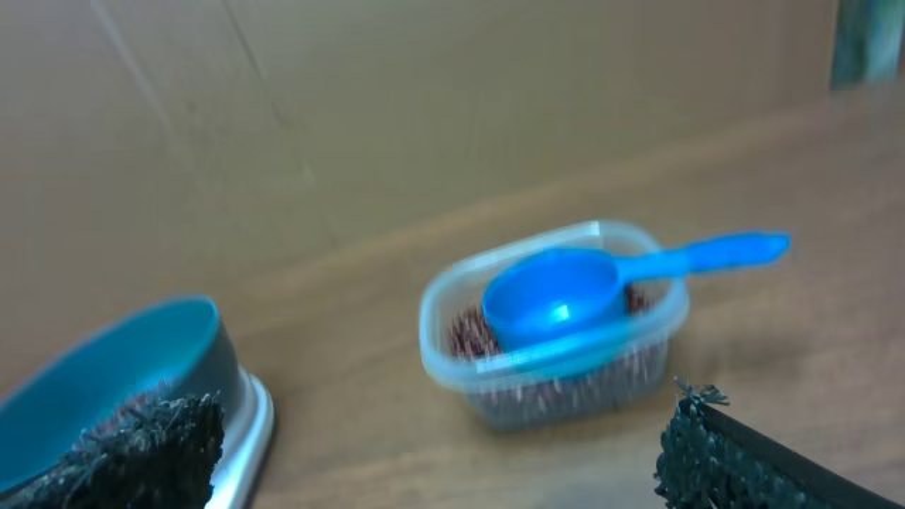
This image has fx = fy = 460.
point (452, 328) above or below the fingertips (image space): above
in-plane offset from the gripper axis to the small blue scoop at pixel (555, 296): 74 mm right and 92 mm down
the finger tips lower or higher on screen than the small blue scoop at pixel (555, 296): lower
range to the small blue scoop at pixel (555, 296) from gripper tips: 243 mm
